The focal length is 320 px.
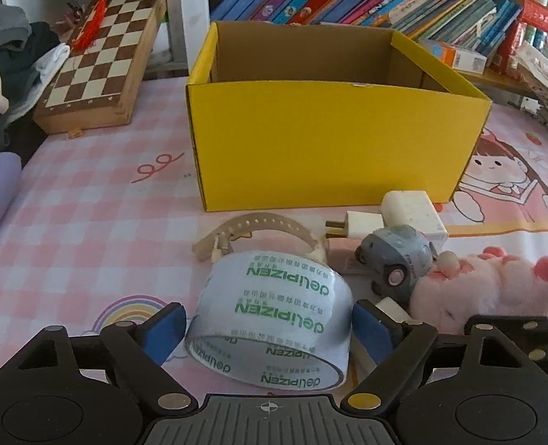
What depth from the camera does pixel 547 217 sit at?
28.8cm

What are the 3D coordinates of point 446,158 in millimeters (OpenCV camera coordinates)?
(150, -56, 250)

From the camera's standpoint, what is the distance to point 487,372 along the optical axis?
0.060m

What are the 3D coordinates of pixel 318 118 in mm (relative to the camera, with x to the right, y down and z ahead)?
(31, -72, 216)

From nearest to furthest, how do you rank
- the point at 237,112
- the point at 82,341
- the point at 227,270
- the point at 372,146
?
the point at 82,341, the point at 227,270, the point at 237,112, the point at 372,146

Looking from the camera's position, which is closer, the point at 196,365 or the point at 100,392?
the point at 100,392

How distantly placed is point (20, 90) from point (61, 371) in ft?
1.508

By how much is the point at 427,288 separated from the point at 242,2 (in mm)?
546

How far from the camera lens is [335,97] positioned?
8.05 inches

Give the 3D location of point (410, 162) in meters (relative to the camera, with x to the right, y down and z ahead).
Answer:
(0.114, -0.050, 0.252)

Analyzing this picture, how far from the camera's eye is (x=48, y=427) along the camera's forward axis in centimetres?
4.2

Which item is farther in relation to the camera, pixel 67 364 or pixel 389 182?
pixel 389 182

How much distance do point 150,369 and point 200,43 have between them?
508 mm

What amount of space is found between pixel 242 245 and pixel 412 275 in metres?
0.130

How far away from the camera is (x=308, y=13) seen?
0.491 metres

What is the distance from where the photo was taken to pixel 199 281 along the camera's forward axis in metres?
0.230

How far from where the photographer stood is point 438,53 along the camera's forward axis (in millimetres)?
476

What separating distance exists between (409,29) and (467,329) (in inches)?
22.92

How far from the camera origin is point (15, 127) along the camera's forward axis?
323 millimetres

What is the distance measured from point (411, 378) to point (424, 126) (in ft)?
0.690

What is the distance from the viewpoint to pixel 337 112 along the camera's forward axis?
0.701 feet

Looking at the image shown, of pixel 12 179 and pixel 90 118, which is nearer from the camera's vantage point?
pixel 12 179

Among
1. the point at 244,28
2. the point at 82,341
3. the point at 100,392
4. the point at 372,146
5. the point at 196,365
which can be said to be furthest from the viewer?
the point at 244,28
